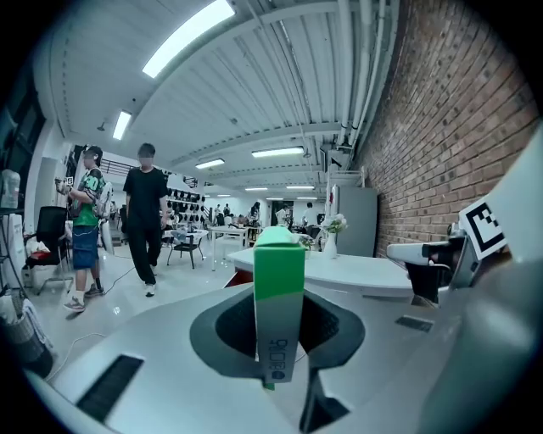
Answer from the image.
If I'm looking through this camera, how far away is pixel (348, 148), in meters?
2.167m
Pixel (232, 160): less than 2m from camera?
no
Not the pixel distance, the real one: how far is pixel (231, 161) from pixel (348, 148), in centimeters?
344.4cm
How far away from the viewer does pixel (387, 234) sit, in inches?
47.3in
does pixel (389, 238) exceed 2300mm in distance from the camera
no
